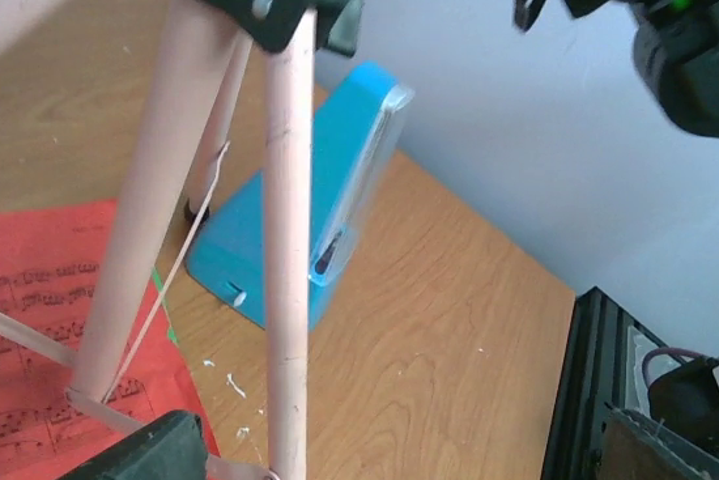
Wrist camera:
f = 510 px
Query: If the red paper sheet-music page @ column 39, row 254 had to be moved to sit on the centre marker, should it go right or left?
Result: right
Query: Would the test x > width / 2 evaluate to true for the red paper sheet-music page @ column 39, row 254?
Result: no
Query: If you spun the picture half a turn, which of the red paper sheet-music page @ column 39, row 254 or the metronome @ column 360, row 123 would sit higher in the frame?
Result: the red paper sheet-music page
